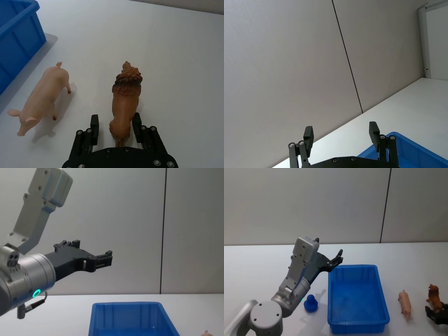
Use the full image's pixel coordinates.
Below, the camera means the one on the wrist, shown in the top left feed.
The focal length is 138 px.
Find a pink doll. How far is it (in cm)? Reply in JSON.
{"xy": [43, 96], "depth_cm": 15.6}
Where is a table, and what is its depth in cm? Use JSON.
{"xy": [174, 52], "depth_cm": 27.5}
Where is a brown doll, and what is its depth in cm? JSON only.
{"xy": [126, 94], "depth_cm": 15.1}
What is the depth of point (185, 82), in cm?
23.0
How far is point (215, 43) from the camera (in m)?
0.29
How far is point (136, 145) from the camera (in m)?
0.18
